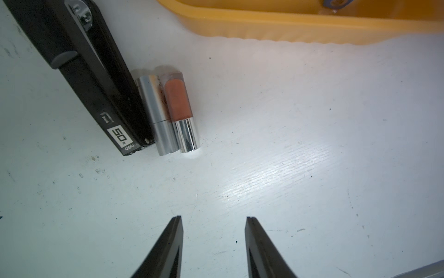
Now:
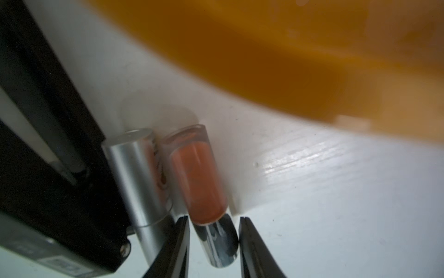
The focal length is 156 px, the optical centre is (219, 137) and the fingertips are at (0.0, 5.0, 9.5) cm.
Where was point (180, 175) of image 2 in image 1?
[168, 93]
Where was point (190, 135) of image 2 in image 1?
[176, 74]
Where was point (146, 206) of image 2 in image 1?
[156, 111]
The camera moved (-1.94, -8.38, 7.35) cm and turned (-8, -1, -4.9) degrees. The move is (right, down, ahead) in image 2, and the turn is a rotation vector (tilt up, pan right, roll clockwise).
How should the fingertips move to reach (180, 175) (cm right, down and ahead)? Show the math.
Match in image 1: (168, 93)
Lens distortion: small
Without the rotation = (168, 93) rotated by (8, 1, 4.9) degrees = (173, 64)
Disparity in y = 64 - 175 = -111 px
Pixels from centre = 64 - 137 = -73 px
Depth = (focal length * move down - pixels from centre * move ahead) / disparity = (156 * (-8.38) - (-73) * 7.35) / (-111) = (-1307.28 - (-536.55)) / (-111) = -770.73 / (-111) = 6.9 cm
Right of the camera = (x - centre x) * depth / focal length = (180 - 219) * 6.9 / 156 = -1.7 cm
Down from the camera = (y - centre y) * depth / focal length = (175 - 137) * 6.9 / 156 = 1.7 cm
Offset = (right, down, depth) - fingertips = (-1.7, 1.7, 6.9) - (0.0, 5.0, 9.5) = (-1.7, -3.3, -2.6) cm
Is that point where the fingertips would close? no
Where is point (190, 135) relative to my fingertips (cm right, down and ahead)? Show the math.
Match in image 1: (176, 74)
Lens distortion: small, but non-square pixels can throw off triangulation
Estimated depth: about 7.7 cm
Right of the camera = (x - centre x) * depth / focal length = (190 - 219) * 7.7 / 156 = -1.4 cm
Down from the camera = (y - centre y) * depth / focal length = (135 - 137) * 7.7 / 156 = -0.1 cm
Offset = (right, down, depth) - fingertips = (-1.4, -0.1, 7.7) - (0.0, 5.0, 9.5) = (-1.4, -5.1, -1.8) cm
Is that point where the fingertips would close? no
